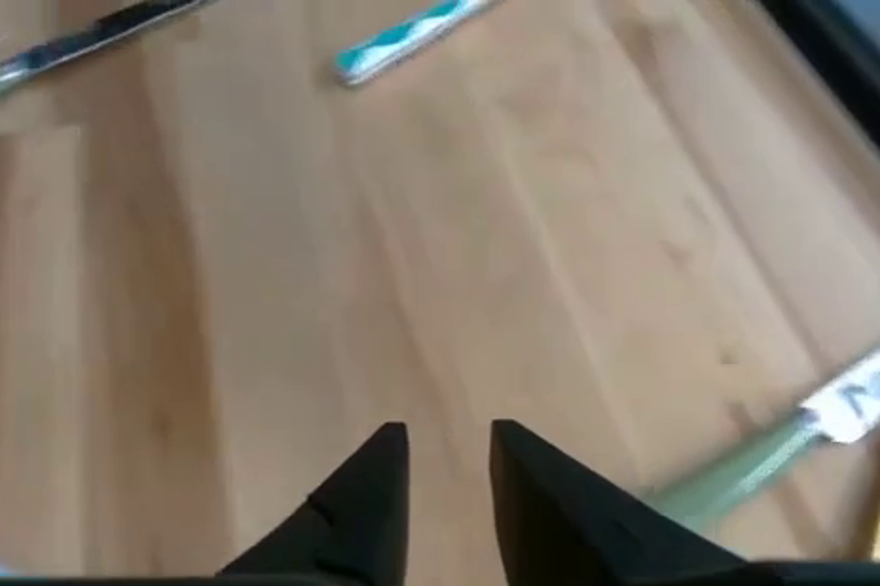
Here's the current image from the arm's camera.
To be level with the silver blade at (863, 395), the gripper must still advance 112 mm.
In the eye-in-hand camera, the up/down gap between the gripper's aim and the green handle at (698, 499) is 62 mm down.
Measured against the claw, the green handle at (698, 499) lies right.
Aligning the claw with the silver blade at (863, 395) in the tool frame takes 167 mm to the right and 43 mm down.
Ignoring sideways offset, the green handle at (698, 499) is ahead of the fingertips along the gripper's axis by 73 mm.
